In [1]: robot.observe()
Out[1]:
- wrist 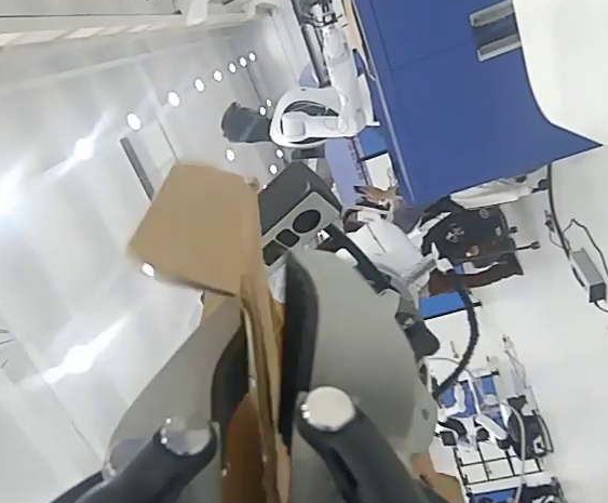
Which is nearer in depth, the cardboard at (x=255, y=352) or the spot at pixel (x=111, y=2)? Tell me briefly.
Closer: the cardboard at (x=255, y=352)
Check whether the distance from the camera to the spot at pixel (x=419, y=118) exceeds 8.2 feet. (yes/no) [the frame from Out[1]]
No
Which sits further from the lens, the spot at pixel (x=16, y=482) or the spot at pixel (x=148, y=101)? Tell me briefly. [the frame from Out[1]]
The spot at pixel (x=148, y=101).
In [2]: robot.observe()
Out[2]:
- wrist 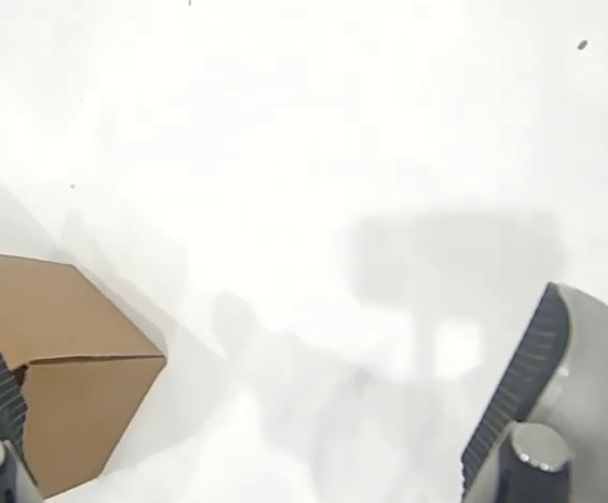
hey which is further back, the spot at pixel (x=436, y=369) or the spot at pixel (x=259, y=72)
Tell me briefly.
The farther one is the spot at pixel (x=259, y=72).
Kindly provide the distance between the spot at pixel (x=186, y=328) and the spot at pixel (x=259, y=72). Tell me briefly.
Just about 0.4 feet.
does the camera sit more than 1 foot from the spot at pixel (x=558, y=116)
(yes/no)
No
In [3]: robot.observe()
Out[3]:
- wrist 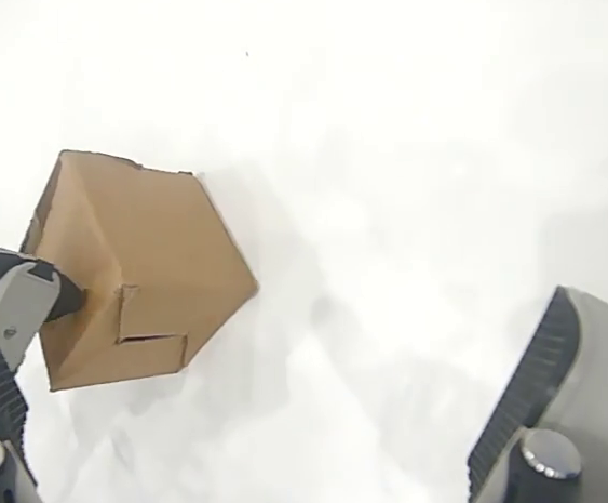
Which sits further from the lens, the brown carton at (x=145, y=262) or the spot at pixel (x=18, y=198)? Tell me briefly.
That's the spot at pixel (x=18, y=198).
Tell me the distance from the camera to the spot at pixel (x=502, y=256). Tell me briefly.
0.6 feet.
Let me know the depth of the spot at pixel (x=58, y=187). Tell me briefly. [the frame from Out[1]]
Estimated at 16.9 feet.
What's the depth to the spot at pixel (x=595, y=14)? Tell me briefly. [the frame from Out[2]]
Estimated at 0.6 feet.
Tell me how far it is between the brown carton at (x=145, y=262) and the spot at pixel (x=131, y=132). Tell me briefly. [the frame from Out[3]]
Looks like 0.5 feet.
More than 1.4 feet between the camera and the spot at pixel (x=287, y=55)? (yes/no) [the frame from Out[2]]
No
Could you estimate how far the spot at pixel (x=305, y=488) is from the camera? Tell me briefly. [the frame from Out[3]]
Estimated at 0.7 feet.
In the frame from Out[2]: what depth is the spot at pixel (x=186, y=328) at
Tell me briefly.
The spot at pixel (x=186, y=328) sits about 0.8 feet away.
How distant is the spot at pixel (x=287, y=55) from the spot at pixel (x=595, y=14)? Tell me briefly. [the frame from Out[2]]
Close to 0.4 feet.
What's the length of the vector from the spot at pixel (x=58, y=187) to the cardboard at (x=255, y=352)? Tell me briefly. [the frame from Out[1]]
Looks like 18.6 feet.
